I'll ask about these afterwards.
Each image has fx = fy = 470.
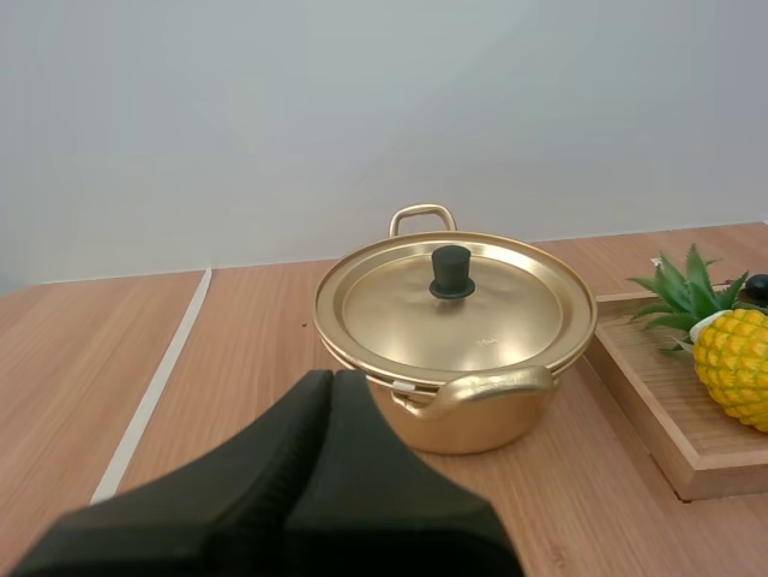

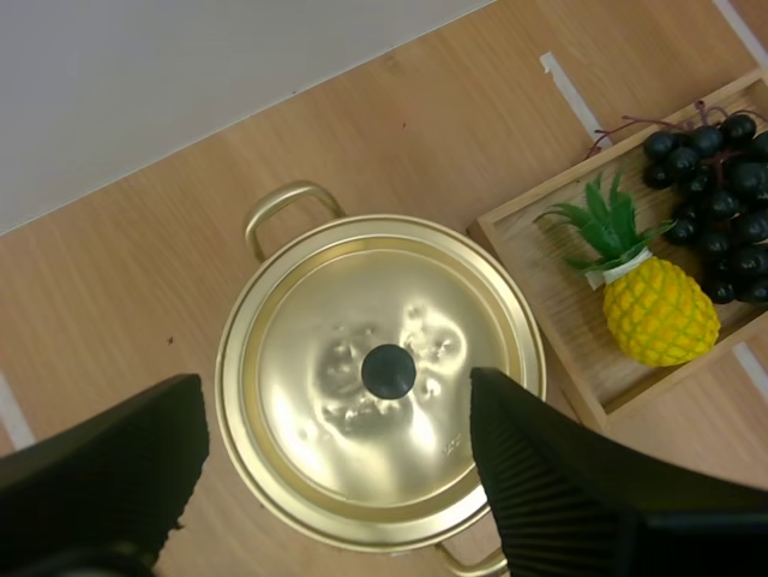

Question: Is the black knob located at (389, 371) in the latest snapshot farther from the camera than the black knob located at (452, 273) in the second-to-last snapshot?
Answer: No.

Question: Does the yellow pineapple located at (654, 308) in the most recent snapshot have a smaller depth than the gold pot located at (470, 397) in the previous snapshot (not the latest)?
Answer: No.

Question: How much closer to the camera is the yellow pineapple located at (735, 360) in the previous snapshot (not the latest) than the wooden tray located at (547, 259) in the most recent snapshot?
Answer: 7.5cm.

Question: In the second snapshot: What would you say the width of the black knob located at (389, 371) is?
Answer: 2.5cm.

